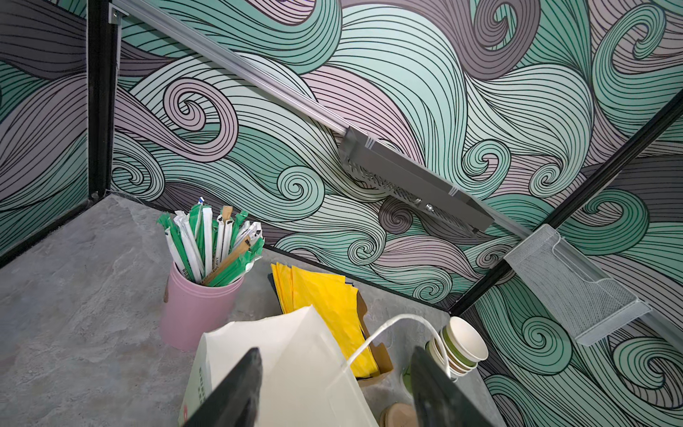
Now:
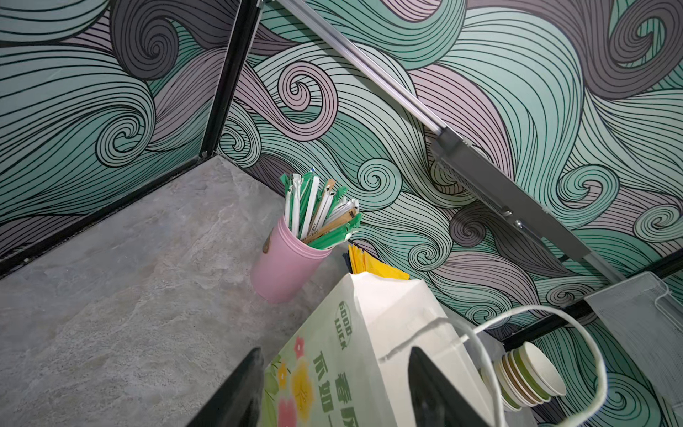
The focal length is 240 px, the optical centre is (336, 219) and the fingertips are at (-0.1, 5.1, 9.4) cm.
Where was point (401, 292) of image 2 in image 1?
[293, 324]
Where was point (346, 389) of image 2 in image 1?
out of view
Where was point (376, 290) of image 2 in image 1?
[254, 336]
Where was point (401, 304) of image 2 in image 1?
[298, 334]
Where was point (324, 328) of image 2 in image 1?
[194, 397]
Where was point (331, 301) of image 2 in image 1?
[195, 367]
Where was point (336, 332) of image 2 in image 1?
[199, 402]
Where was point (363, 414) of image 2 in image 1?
out of view
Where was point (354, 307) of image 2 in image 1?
[206, 374]
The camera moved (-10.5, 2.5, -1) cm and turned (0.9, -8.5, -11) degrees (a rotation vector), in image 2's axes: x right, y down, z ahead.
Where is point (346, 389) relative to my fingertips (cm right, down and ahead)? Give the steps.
Same point in image 1: out of view, so can't triangulate
Estimated depth ~ 19.2 cm
Right of the camera ~ 0.8 cm
Down from the camera ~ 12.7 cm
Offset = (right, down, depth) - fingertips = (0.8, 12.7, 19.2) - (-0.1, 5.1, 9.4) = (0.9, 7.6, 9.8) cm
Between the fingers? no
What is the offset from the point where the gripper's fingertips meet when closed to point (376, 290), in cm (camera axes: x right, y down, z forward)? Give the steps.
Same point in image 1: (254, 336)
Lens distortion: small
Without the rotation = (254, 336) rotated by (-0.9, 8.5, 11) degrees = (271, 321)
Parallax in x = 271 - 376 = -105 px
Pixels from centre = 271 - 336 = -65 px
Depth = (focal length * move right - pixels from centre * move ahead) / parallax = (240 * (-10.5) - (-65) * (-1)) / (-105) = (-2520 - 65) / (-105) = -2585 / (-105) = 24.6 cm
Right of the camera ~ 4.2 cm
Down from the camera ~ 6.8 cm
Offset = (right, down, depth) - fingertips = (4.2, 6.8, 24.6) - (-0.1, 5.1, 9.4) = (4.3, 1.7, 15.2) cm
Between the fingers? no
